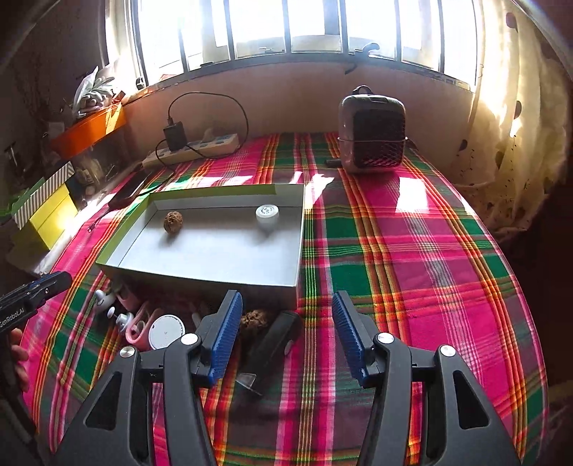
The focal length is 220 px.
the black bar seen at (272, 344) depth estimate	14.0 cm
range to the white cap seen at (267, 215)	24.7 cm
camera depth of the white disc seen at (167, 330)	14.3 cm
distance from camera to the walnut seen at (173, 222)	25.6 cm
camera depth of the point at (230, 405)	12.7 cm
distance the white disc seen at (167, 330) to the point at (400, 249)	24.0 cm
